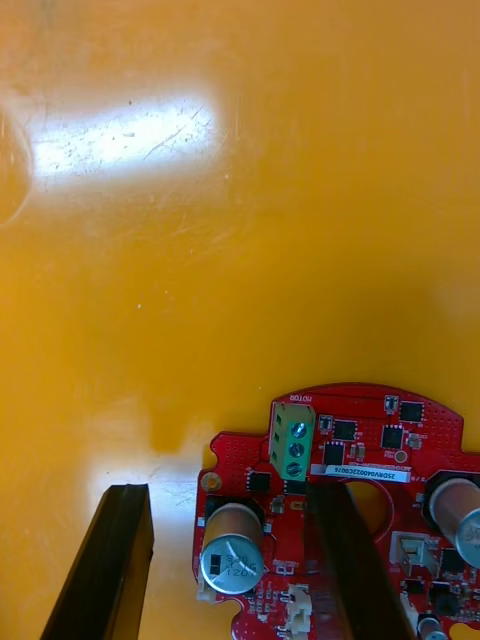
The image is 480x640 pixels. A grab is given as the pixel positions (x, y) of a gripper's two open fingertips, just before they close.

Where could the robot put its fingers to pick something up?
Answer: [[168, 524], [301, 540]]

